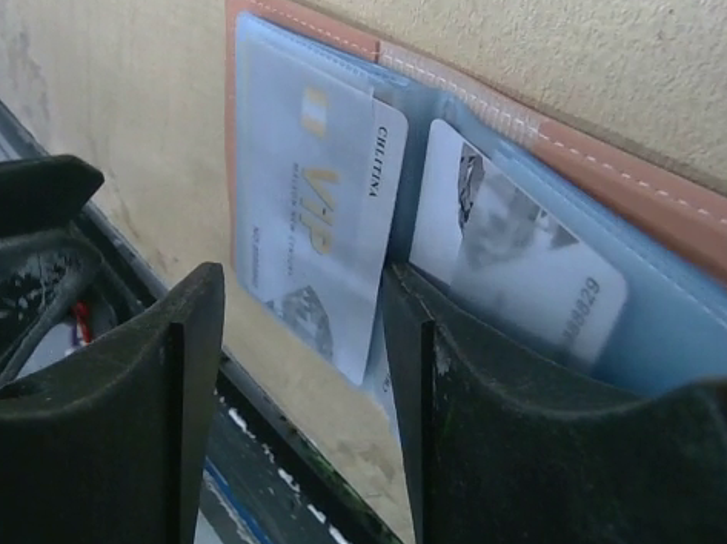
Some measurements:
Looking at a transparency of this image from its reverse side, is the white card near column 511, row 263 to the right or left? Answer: Left.
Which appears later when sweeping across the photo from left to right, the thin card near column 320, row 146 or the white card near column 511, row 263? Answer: The white card.
